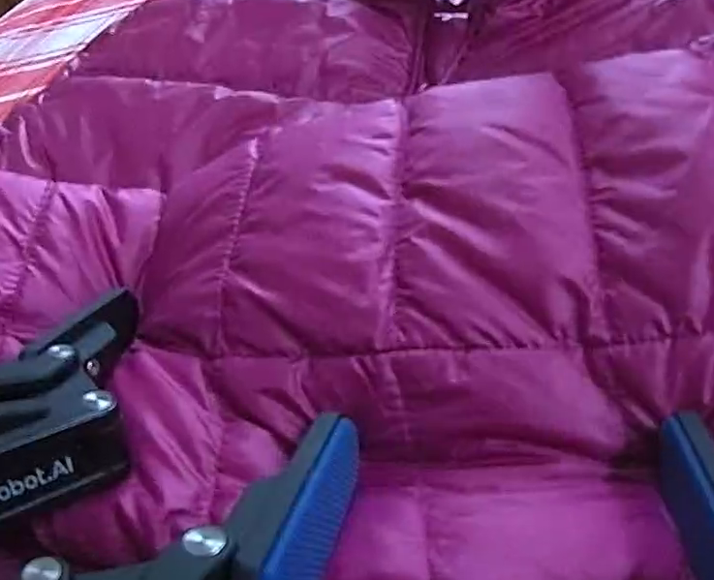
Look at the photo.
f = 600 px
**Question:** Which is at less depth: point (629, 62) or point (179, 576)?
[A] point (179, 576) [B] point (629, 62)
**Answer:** A

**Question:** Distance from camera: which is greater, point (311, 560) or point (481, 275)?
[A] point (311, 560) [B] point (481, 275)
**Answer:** B

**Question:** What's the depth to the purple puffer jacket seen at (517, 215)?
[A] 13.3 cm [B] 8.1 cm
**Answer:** A

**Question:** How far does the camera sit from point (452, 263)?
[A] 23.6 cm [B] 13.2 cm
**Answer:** B

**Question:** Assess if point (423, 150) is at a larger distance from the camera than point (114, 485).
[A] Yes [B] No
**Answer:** A

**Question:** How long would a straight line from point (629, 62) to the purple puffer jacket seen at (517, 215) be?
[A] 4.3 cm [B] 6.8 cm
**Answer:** B

